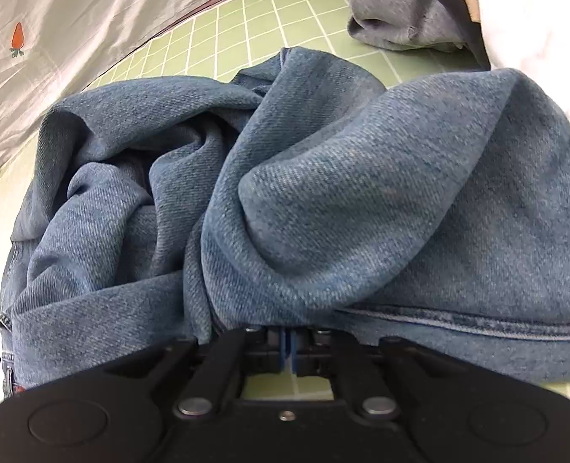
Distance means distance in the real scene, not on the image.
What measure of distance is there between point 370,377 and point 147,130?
138 mm

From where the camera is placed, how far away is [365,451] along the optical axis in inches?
1.62

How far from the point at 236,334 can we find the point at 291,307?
19 mm

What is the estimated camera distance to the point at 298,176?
0.274ft

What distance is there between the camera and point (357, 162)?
0.261 feet

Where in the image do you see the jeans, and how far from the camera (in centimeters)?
(326, 207), 8.6 centimeters

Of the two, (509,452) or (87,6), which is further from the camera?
(87,6)

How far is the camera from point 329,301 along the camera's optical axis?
9.0 centimetres

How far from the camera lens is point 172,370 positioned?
0.220 ft

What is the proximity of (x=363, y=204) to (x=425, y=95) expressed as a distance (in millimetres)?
38

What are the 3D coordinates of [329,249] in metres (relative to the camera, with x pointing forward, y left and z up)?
(0.091, -0.013, -0.005)

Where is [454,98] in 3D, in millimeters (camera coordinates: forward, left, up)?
(77, -50, 40)

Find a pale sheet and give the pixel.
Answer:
(52, 30)

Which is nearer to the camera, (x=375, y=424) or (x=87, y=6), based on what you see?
(x=375, y=424)

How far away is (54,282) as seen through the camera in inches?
4.39

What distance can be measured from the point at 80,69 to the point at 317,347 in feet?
1.773

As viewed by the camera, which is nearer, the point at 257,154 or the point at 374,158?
the point at 374,158

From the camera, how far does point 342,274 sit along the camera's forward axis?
0.090m

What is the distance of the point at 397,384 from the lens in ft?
0.207
